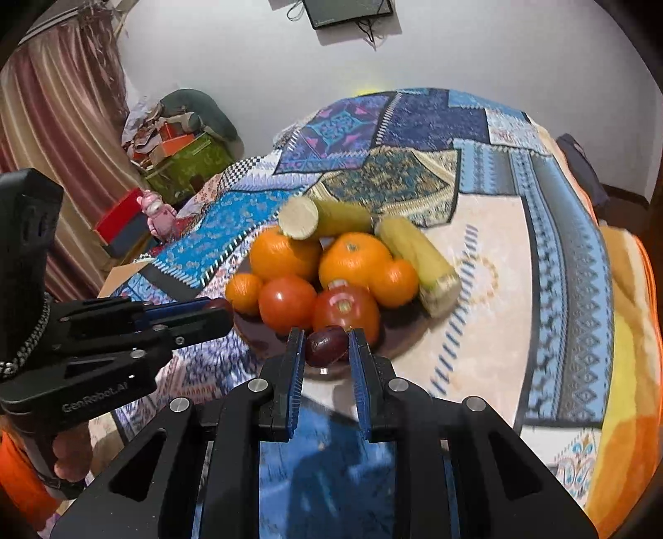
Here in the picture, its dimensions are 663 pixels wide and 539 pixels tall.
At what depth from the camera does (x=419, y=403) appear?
0.221 feet

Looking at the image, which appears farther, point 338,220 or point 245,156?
point 245,156

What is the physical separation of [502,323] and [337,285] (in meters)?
0.136

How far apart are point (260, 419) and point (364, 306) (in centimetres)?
10.9

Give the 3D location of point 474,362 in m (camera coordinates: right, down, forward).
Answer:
(0.110, 0.063, 0.156)

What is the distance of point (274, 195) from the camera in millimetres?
468

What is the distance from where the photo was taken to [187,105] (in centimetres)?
116.8

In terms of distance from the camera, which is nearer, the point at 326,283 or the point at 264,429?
the point at 264,429

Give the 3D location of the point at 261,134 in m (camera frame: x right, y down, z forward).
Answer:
(-0.400, -0.900, 1.429)

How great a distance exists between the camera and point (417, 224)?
28.6cm

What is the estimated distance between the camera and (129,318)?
132mm

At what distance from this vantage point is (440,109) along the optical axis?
0.419 meters

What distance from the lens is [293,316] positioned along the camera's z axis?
18.1cm

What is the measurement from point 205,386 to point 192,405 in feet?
0.468

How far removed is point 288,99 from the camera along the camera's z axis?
120.7 centimetres

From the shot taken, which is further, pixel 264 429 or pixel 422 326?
pixel 422 326

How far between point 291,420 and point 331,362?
55 millimetres

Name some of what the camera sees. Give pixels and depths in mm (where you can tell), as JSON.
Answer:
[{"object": "curtain", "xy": [54, 125]}, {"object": "dark brown plate", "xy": [398, 344], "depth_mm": 171}]
